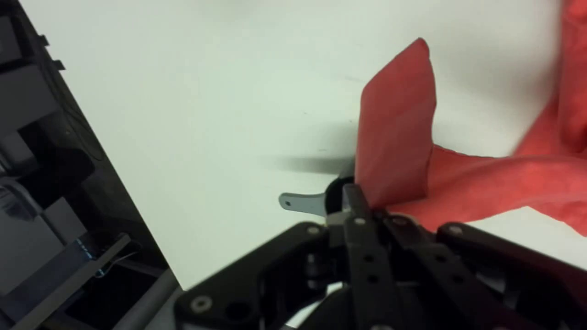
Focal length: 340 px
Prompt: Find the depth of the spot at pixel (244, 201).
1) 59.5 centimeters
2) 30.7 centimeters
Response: 1) 59.5 centimeters

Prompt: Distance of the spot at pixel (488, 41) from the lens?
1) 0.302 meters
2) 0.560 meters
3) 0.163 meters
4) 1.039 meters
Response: 1) 0.302 meters

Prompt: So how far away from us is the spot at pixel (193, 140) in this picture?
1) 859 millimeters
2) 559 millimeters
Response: 2) 559 millimeters

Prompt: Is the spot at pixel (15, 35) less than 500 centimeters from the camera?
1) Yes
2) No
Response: 1) Yes

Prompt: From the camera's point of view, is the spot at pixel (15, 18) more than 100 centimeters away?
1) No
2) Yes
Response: 2) Yes

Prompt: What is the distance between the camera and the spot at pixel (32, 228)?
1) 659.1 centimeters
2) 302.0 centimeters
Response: 2) 302.0 centimeters

